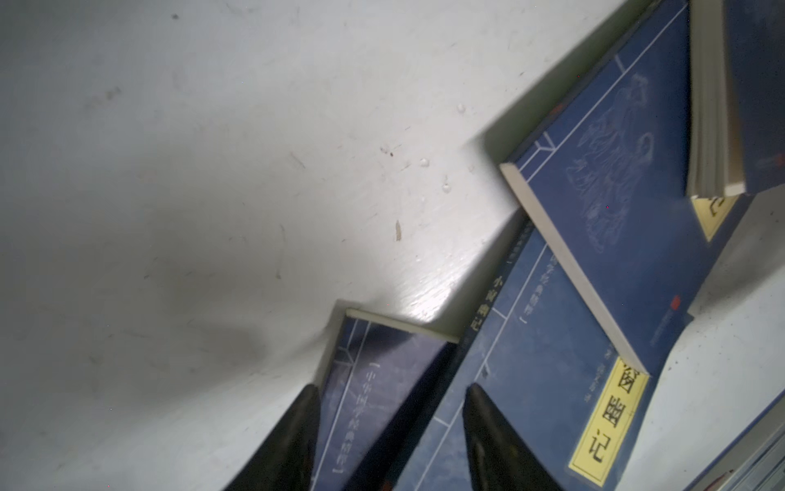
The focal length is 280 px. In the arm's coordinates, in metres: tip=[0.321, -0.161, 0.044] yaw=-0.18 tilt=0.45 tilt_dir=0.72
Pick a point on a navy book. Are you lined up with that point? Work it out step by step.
Navy book: at (549, 369)
Spot straight below the gripper: (375, 360)
Error right in the image ~ 0.084 m
Error up in the image ~ -0.012 m
Image right, in the arm's axes = (cos(yaw), sin(yaw)) = (cos(-0.18), sin(-0.18)) = (0.984, -0.179)
Image up, in the arm's axes = (-sin(yaw), cos(yaw)) = (0.179, 0.984)
Move = error right * image right + error up * image up = 0.084 * (0.984, -0.179) + (-0.012) * (0.179, 0.984) = (0.081, -0.027) m
New position = tip + move = (0.321, -0.161) + (0.081, -0.027) = (0.402, -0.188) m
Distance to move = sqrt(0.081**2 + (-0.027)**2) = 0.085 m
Lined up (within 0.02 m)? 0.085 >= 0.02, so no
